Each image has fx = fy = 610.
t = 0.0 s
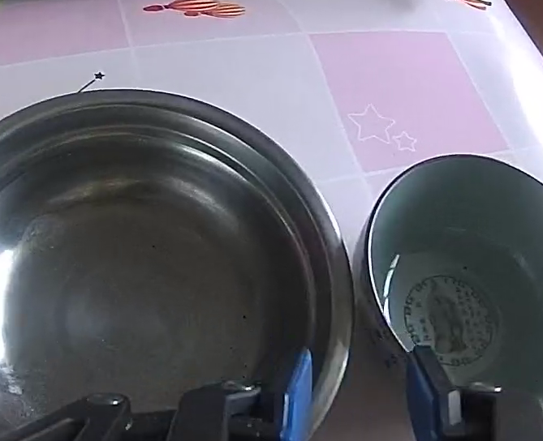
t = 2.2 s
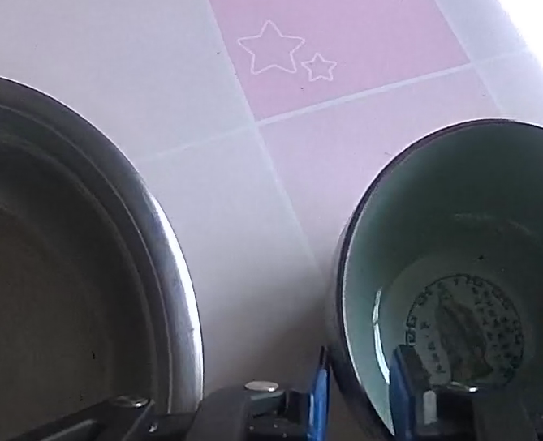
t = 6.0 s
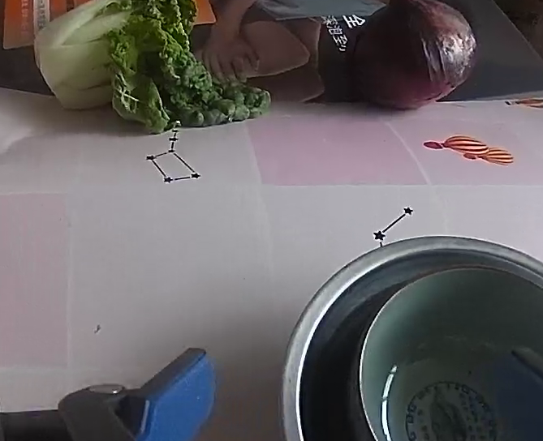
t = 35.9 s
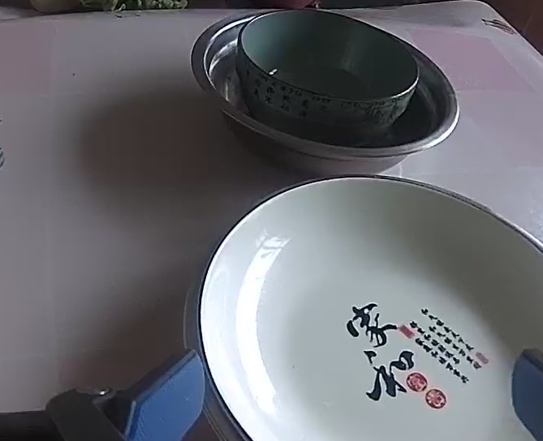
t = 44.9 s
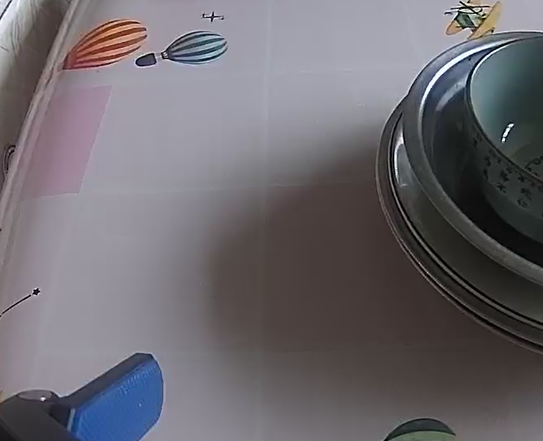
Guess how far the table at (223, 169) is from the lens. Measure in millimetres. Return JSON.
{"result_mm": 332}

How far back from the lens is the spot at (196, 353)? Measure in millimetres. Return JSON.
{"result_mm": 260}

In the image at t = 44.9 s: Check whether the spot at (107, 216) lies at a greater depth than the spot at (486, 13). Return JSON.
{"result": false}

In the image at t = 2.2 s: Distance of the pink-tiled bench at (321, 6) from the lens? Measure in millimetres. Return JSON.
{"result_mm": 247}

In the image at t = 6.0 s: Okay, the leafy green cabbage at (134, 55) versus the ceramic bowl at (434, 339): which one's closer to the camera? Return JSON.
{"result": "ceramic bowl"}

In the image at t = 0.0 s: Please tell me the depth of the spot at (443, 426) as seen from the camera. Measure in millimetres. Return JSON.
{"result_mm": 99}

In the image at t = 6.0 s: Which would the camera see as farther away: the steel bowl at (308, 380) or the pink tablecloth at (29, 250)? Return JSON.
{"result": "pink tablecloth"}

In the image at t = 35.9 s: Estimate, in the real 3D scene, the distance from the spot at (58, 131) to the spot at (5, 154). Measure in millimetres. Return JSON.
{"result_mm": 38}

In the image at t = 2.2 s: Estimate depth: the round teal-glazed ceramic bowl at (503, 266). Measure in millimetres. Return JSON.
{"result_mm": 185}

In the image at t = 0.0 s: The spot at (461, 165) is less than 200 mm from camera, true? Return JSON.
{"result": false}

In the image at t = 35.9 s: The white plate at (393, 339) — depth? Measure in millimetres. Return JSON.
{"result_mm": 274}

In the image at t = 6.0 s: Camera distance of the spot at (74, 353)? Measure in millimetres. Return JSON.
{"result_mm": 270}

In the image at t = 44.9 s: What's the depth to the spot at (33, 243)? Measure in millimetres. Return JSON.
{"result_mm": 310}

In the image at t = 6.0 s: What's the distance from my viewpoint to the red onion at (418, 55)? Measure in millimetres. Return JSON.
{"result_mm": 421}

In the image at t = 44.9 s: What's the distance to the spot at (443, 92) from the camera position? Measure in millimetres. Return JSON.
{"result_mm": 268}

